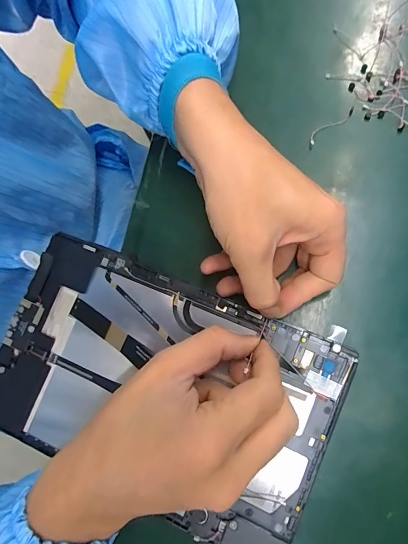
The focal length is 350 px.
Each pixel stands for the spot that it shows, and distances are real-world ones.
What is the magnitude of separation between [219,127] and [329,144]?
0.126 meters

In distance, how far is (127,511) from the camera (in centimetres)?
17.7

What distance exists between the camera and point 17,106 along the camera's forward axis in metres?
0.274

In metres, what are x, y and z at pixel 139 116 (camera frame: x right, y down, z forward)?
(-0.043, -0.106, 0.254)

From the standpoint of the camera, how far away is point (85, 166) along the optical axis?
36.0 cm

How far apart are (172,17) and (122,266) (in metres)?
0.158

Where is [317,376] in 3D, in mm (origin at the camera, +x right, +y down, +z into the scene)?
(75, 70, 224)

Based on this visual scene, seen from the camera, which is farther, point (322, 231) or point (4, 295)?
point (4, 295)

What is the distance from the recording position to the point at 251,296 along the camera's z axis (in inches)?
8.20

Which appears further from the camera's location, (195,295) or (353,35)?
(353,35)

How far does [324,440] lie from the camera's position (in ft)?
0.708

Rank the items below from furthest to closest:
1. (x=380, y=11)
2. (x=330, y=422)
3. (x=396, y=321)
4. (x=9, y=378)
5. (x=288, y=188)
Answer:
(x=380, y=11) > (x=9, y=378) > (x=396, y=321) > (x=330, y=422) > (x=288, y=188)

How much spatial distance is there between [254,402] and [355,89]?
0.258 metres

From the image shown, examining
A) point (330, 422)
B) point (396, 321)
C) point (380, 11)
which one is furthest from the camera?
point (380, 11)

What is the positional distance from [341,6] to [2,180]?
0.989 ft

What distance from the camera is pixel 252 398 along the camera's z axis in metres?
0.166

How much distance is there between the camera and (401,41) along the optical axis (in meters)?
0.285

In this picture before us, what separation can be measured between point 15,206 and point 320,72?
0.264 meters

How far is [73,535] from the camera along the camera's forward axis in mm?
186

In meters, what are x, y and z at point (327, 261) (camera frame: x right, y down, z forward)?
(0.078, -0.005, 0.217)

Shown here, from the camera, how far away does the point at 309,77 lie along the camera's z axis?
298mm

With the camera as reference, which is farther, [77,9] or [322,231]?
[77,9]

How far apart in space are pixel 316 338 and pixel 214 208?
11.1 centimetres
